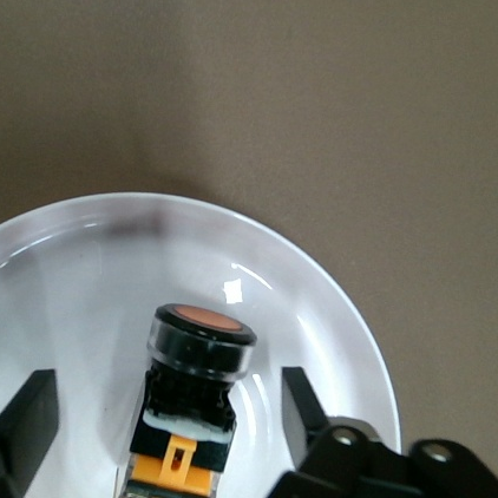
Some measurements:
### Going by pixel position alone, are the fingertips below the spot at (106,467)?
no

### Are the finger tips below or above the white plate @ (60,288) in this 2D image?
below

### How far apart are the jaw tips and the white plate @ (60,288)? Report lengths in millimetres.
51 millimetres

